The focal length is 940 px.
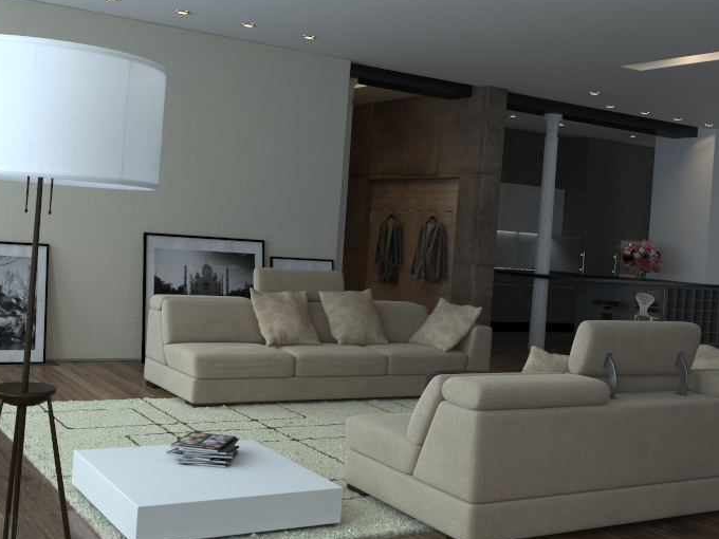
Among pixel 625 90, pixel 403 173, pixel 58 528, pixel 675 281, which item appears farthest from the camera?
pixel 675 281

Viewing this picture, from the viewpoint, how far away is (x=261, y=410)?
21.1 ft

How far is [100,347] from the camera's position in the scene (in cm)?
819

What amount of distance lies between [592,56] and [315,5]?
2675 mm

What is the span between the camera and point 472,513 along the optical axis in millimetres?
3816

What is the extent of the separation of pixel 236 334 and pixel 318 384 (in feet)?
2.42

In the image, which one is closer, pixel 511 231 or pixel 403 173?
pixel 403 173

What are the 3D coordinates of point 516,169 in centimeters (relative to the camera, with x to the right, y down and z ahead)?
(236, -150, 1404)

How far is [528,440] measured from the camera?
394cm

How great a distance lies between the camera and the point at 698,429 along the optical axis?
14.8ft

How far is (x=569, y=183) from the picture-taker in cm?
1455

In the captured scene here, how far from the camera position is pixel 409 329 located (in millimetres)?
7871

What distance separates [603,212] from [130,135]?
41.5ft

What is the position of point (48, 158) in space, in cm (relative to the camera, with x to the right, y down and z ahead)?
(-83, -30, 249)

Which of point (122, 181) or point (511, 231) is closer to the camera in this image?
point (122, 181)

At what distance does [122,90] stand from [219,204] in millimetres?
6109

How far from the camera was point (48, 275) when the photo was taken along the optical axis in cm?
785

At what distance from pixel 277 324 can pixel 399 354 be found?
0.96 meters

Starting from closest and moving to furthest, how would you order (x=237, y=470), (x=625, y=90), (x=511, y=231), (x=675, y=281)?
(x=237, y=470) < (x=625, y=90) < (x=675, y=281) < (x=511, y=231)

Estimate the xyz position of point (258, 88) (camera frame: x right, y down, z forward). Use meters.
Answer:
(-0.95, -1.71, 8.80)

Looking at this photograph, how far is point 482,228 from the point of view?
10339 mm

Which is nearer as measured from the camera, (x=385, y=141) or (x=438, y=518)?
(x=438, y=518)

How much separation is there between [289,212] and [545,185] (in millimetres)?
3795
